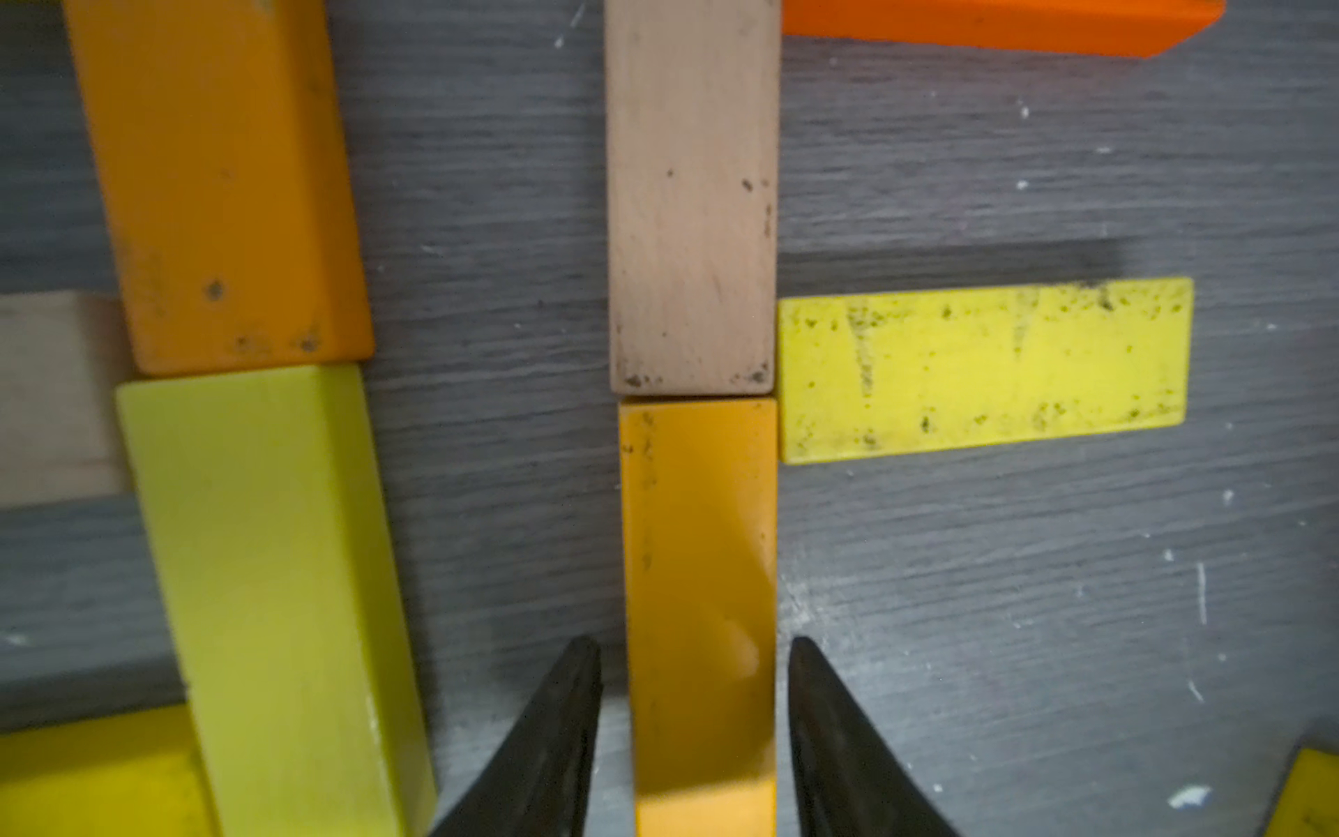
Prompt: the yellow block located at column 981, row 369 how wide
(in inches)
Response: 1.1 in.

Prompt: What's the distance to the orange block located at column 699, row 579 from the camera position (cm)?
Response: 8.4 cm.

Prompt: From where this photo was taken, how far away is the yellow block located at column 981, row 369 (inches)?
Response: 3.6 in.

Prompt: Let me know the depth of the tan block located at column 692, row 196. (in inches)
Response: 3.1 in.

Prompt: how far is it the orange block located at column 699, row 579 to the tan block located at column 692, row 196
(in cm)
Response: 6.3 cm.

